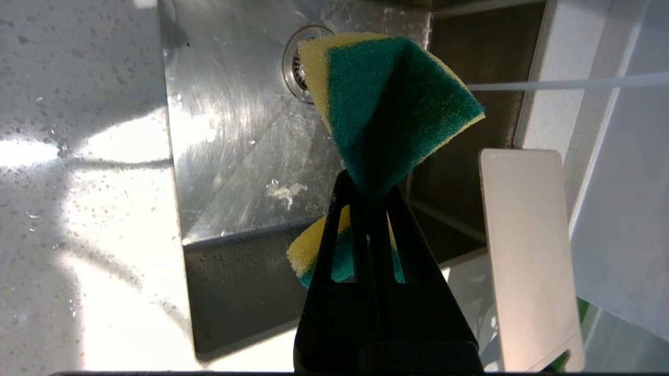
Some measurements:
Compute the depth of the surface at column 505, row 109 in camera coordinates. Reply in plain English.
It's 20 inches away.
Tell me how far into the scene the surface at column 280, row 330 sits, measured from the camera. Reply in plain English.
The camera is 15 inches from the surface at column 280, row 330.
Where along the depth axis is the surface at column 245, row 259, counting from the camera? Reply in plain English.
Its depth is about 19 inches.
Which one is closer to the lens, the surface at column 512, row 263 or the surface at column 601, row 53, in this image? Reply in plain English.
I'd say the surface at column 512, row 263.
